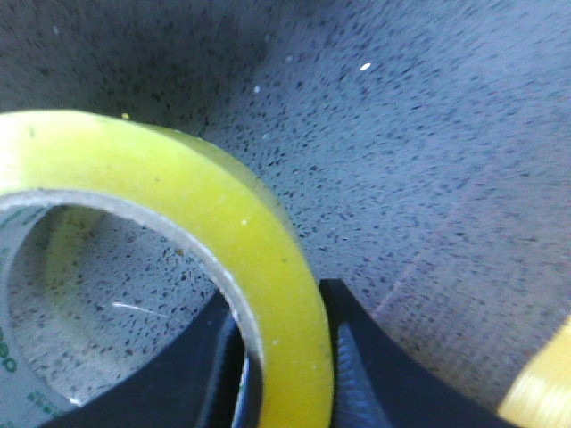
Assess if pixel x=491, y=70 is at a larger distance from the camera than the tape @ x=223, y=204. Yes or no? Yes.
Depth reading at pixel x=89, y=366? It's roughly 6.1 inches from the lens.
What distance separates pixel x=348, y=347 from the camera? Around 3.1 inches.
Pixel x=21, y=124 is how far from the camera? Pixel x=21, y=124 sits about 2.9 inches away.
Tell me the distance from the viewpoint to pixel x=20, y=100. Somewhere near 7.8 inches.
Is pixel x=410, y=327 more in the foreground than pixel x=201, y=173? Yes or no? No.
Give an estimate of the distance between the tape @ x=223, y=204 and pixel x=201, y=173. Best guess: 0.3 inches.
